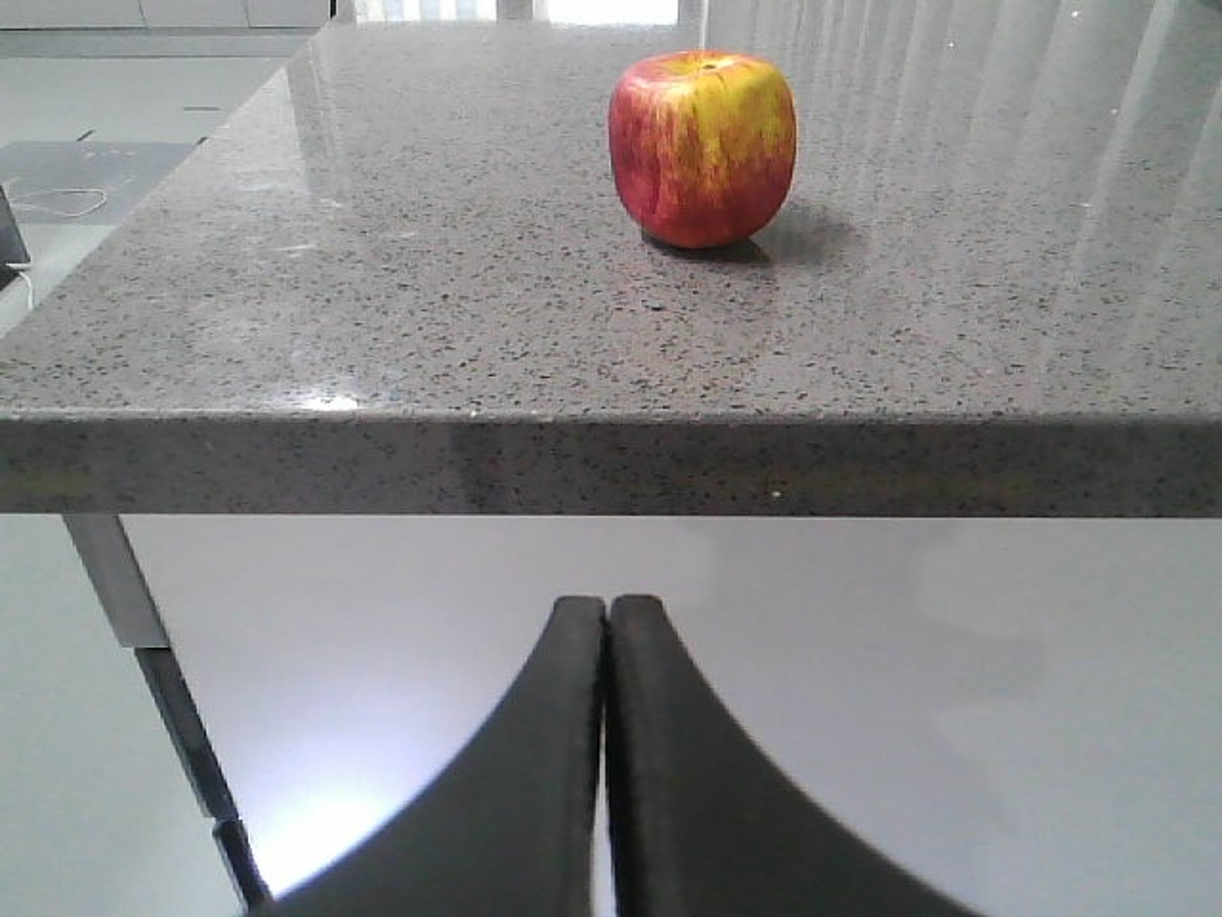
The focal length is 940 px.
**Question:** How far is the apple from me, looking through this camera?
**Answer:** 33.8 centimeters.

**Question:** What does the apple measure across?
**Answer:** 7.0 centimeters.

**Question:** Estimate the real-world distance between the apple and the worktop.
**Answer:** 12.6 centimeters.

